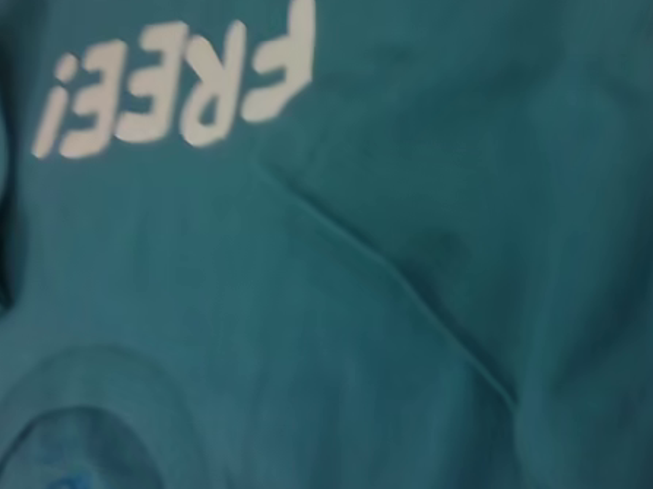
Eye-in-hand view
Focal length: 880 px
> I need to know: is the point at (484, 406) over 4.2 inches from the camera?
yes
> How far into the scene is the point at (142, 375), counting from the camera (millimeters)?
around 350 millimeters
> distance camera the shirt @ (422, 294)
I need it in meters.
around 0.269 meters
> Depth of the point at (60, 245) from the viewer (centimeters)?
around 40.8 centimeters
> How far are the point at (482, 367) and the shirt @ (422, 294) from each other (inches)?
around 1.3 inches
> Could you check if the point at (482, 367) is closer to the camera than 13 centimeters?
no
